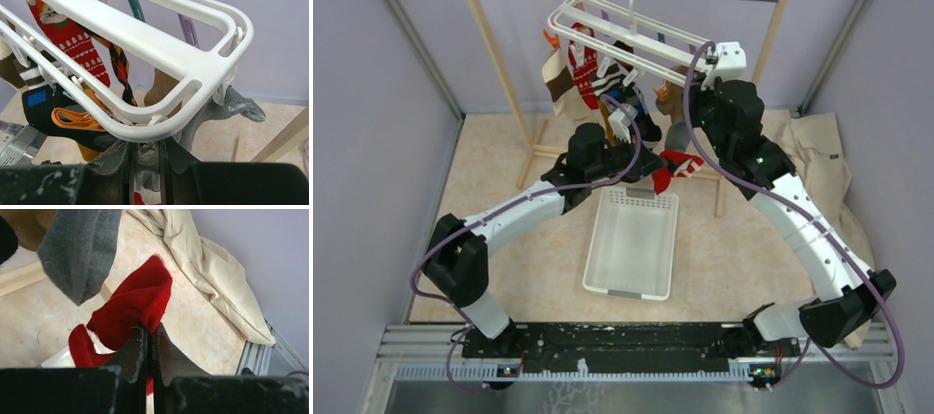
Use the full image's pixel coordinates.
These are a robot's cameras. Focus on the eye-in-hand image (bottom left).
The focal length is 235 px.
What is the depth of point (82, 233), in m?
0.137
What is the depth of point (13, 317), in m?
0.336
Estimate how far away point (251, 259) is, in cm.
64.1
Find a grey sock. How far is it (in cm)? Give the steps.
Pixel: (85, 238)
Edges: (56, 214), (116, 242)
Size in the image = √((116 - 56)² + (242 - 214)²) = 66 px
Real size ≈ 4.1 cm
Depth = focal length × real size / size in the image = 235 × 4.1 / 66 = 14.6 cm
